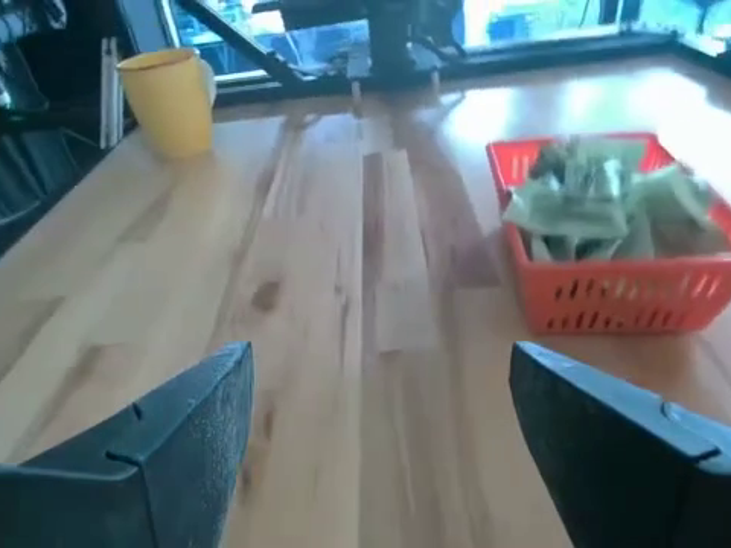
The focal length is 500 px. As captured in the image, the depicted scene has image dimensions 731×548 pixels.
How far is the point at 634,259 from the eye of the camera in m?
0.25

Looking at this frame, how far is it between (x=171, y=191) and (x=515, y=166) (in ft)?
1.05

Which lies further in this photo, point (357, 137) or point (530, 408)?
point (357, 137)

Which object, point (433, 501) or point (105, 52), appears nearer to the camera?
point (433, 501)

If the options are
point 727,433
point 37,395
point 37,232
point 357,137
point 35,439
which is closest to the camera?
point 727,433

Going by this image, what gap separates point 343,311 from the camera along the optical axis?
0.31m

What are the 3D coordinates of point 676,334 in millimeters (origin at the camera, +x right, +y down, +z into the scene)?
(166, 32, 270)

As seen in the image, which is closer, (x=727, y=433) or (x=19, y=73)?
(x=727, y=433)

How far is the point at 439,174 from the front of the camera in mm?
450

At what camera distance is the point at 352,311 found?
0.31 meters

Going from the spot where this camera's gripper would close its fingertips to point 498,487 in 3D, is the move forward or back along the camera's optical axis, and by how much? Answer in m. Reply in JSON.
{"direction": "forward", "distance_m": 0.101}

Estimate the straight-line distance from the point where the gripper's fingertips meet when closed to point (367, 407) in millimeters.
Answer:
148

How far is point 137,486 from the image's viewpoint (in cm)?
5.6

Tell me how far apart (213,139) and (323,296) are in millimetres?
350

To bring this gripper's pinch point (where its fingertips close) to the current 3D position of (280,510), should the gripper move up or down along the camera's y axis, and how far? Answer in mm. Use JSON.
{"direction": "down", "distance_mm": 83}

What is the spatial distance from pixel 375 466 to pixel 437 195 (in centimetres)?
25.3

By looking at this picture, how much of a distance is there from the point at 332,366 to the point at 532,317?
4.37 inches

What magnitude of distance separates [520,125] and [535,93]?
0.10 m

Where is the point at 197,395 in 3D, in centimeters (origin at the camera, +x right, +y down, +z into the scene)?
(-2.7, 1.9, 7.7)

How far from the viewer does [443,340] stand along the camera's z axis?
11.13 inches

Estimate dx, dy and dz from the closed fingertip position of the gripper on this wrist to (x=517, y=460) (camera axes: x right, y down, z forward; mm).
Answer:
(61, 63, 110)

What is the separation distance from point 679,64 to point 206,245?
2.009ft

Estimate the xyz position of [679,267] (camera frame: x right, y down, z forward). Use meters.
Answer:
(0.143, -0.003, 0.230)

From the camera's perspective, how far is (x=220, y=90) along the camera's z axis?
0.69 meters

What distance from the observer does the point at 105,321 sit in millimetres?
323

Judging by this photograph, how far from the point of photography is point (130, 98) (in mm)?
509

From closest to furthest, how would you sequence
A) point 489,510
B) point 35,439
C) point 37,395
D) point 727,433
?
1. point 727,433
2. point 489,510
3. point 35,439
4. point 37,395
